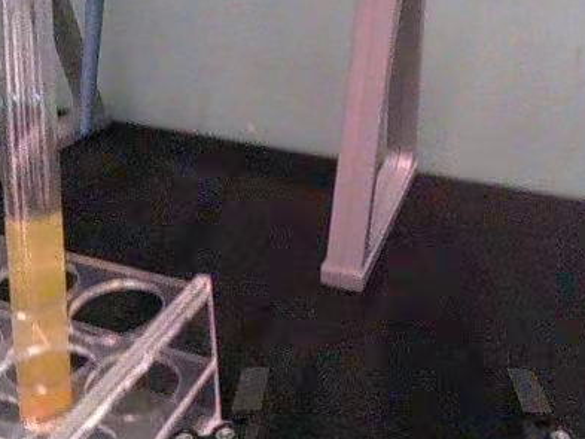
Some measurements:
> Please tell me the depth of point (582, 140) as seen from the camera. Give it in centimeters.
approximately 42.0 centimeters
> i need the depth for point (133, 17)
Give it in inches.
approximately 20.0 inches
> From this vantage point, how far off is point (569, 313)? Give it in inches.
approximately 12.4 inches
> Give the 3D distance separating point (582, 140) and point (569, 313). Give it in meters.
approximately 0.166 meters
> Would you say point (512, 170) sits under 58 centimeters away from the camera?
yes
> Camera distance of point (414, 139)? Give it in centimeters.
approximately 43.1 centimeters
